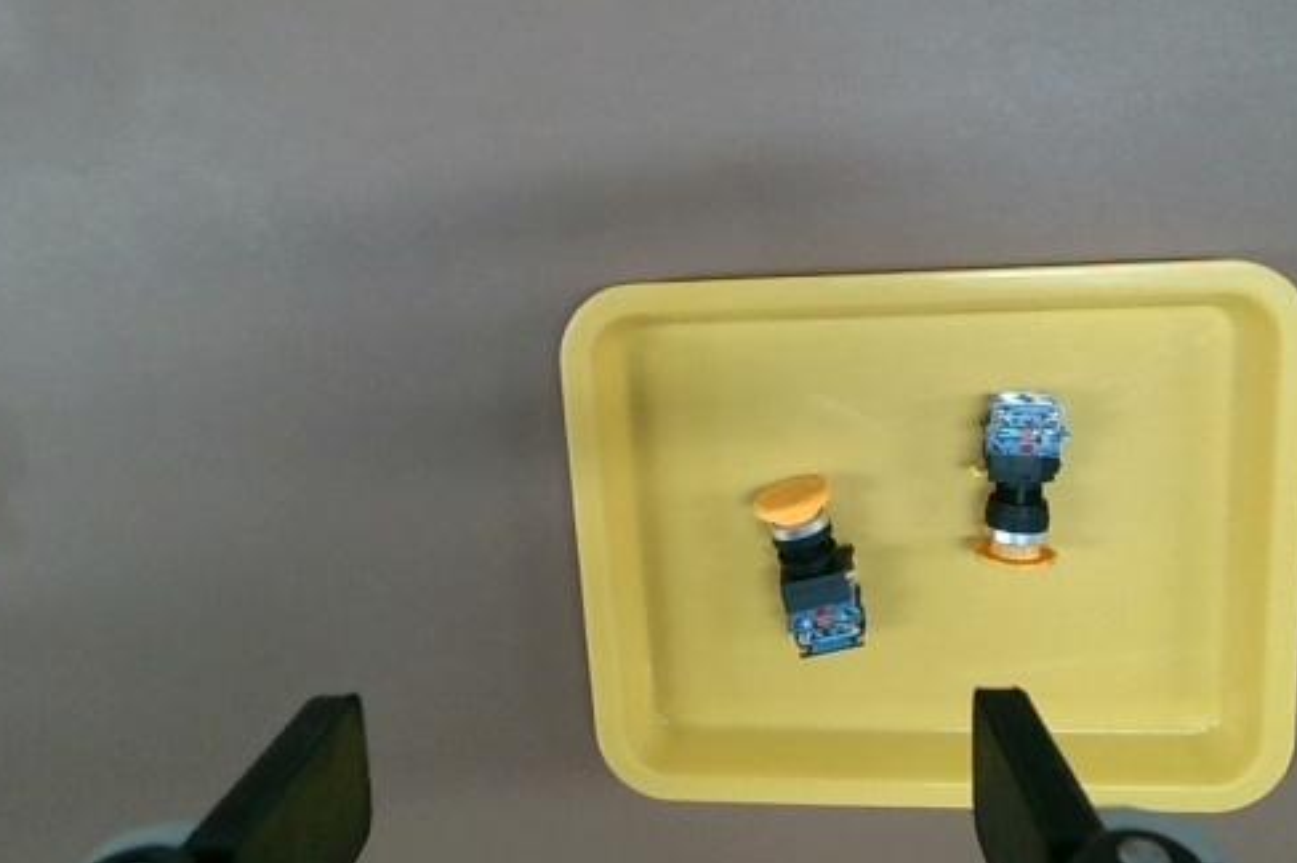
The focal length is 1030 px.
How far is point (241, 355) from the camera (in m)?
0.531
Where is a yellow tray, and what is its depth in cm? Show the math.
Pixel: (930, 760)
Endpoints: (937, 273), (937, 805)
Span in pixels = 805 - 273 = 532 px
Real span ≈ 26.1 cm
Distance = focal length * real span / span in pixels = 1030 * 26.1 / 532 = 50.5 cm
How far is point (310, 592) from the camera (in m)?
0.552
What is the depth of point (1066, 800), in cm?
11.6
